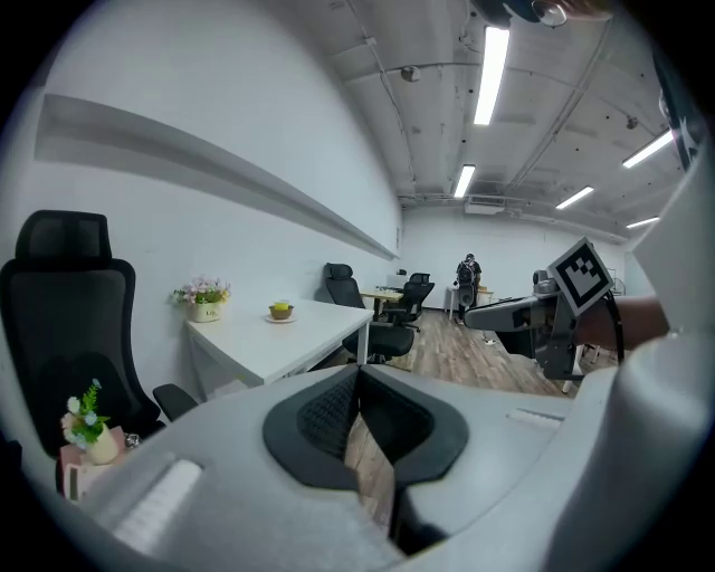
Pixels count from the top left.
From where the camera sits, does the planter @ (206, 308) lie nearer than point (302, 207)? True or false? true
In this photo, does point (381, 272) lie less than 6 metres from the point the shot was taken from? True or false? true
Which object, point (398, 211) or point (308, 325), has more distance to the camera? point (398, 211)
